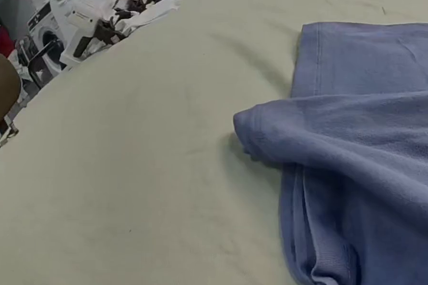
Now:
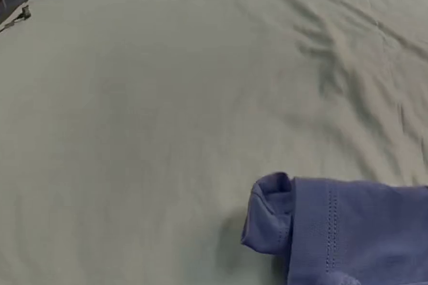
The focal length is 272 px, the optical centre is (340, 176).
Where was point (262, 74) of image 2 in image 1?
[195, 277]
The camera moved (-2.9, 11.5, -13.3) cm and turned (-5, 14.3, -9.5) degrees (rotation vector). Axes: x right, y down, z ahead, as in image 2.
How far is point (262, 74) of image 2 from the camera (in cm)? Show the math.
Match in image 1: (195, 277)
Lens distortion: too large to triangulate
Estimated depth ≈ 22.3 cm
